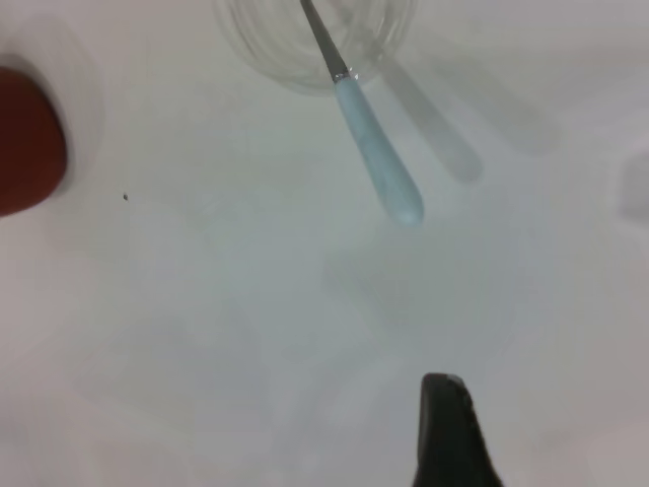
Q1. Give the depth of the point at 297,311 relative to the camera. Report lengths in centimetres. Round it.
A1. The depth is 33 centimetres.

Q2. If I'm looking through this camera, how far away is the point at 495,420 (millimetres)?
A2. Roughly 288 millimetres from the viewpoint.

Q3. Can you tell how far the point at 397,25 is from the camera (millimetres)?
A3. I'd say 238 millimetres.

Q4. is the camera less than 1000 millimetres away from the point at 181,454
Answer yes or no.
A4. Yes

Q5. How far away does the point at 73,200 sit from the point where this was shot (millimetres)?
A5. The camera is 413 millimetres from the point at 73,200.

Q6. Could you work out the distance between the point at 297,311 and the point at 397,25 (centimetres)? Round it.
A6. Around 16 centimetres.

